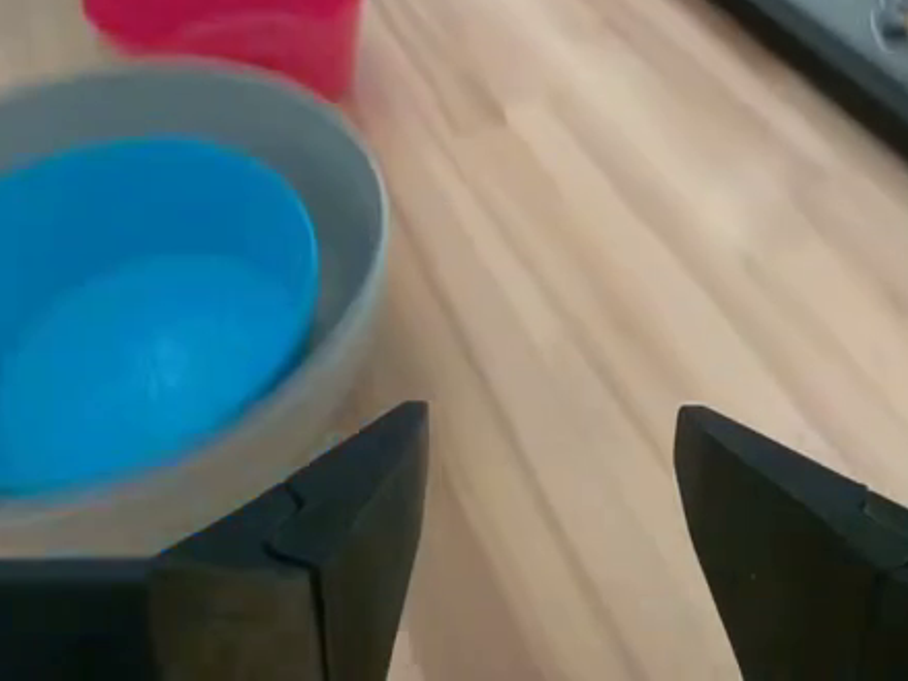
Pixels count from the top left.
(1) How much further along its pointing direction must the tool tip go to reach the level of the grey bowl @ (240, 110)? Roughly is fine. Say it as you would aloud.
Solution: Fourteen centimetres
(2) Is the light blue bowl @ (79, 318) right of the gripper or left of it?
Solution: Left
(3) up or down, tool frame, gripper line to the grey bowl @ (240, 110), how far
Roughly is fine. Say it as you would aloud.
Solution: Up: four centimetres
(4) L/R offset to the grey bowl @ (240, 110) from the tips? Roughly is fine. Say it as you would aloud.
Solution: Left: ten centimetres
